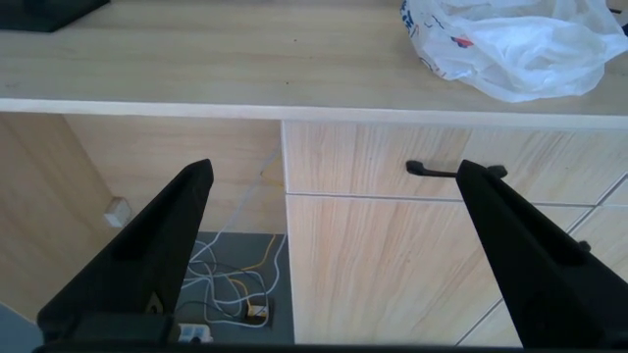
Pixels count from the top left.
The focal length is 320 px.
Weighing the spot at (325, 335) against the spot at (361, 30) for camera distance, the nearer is the spot at (361, 30).
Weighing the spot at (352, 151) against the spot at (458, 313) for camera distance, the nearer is the spot at (352, 151).
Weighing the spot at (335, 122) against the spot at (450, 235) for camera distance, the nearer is the spot at (335, 122).
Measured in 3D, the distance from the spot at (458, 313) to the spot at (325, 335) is 14 inches.
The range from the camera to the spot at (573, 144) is 15 inches.
